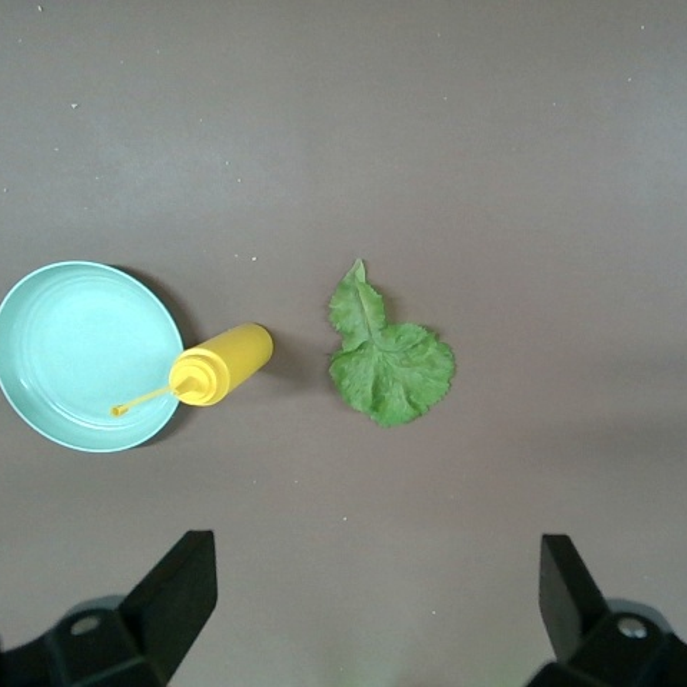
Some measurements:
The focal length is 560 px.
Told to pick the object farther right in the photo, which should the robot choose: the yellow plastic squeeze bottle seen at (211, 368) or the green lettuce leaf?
The green lettuce leaf
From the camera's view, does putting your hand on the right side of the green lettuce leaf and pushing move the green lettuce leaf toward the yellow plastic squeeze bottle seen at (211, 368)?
Yes
